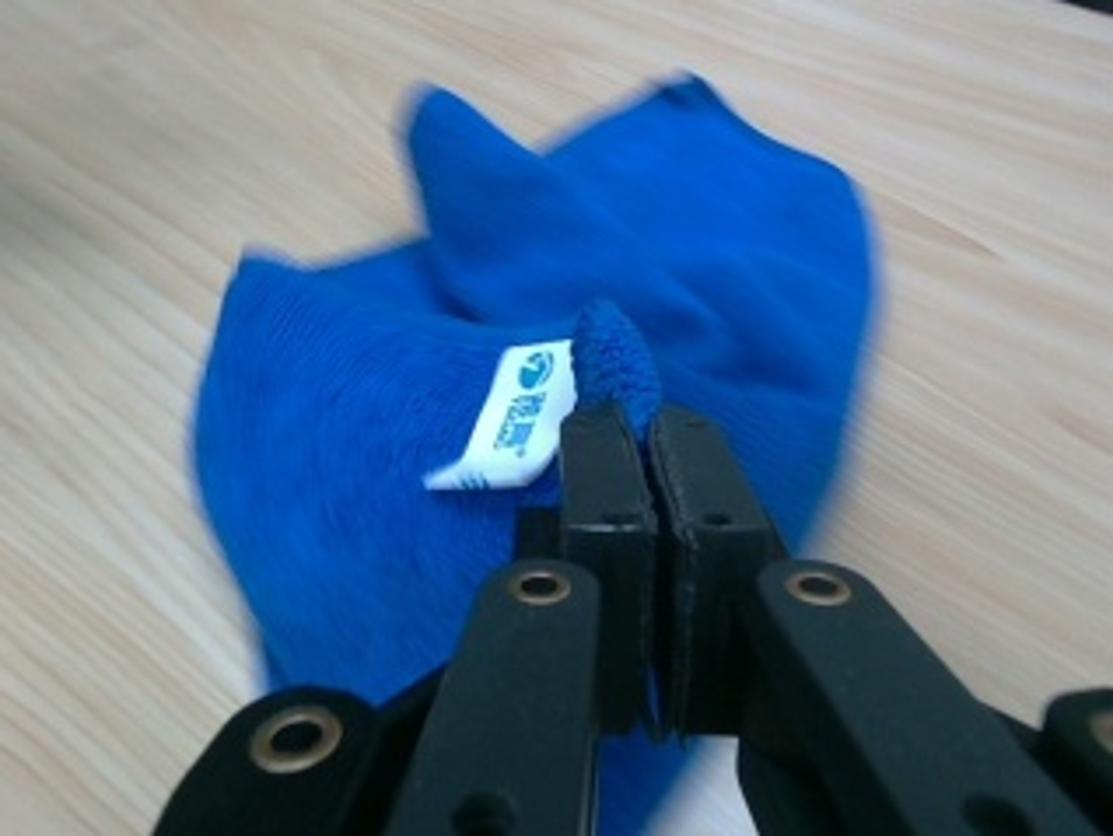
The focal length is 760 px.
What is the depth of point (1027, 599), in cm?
17.1
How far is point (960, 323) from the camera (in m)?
0.222
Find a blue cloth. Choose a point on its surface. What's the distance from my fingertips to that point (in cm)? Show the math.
Where the fingertips would meet: at (625, 460), depth ≈ 11.2 cm
Blue cloth: at (666, 246), depth ≈ 23.3 cm
Ahead = object depth - fingertip depth = 23.3 - 11.2 = 12.1 cm
Right of the fingertips ≈ 2.2 cm
Down from the fingertips ≈ -5.8 cm
Distance = sqrt(ahead^2 + right^2 + down^2) = sqrt(12.1^2 + 2.2^2 + (-5.8)^2) = 13.6 cm
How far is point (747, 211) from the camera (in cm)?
24.5
